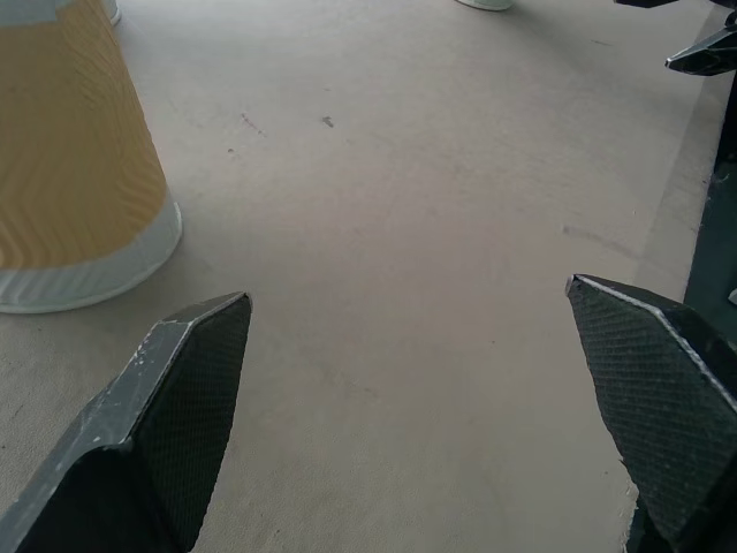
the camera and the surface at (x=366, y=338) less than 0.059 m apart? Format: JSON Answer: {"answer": false}
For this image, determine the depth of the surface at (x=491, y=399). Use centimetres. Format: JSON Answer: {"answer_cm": 13.7}
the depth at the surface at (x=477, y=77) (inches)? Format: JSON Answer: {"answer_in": 10.9}
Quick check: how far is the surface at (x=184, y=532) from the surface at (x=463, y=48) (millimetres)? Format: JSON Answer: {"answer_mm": 313}
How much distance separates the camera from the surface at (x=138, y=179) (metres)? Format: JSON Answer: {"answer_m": 0.135}
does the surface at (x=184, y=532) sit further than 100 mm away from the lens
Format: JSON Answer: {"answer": false}
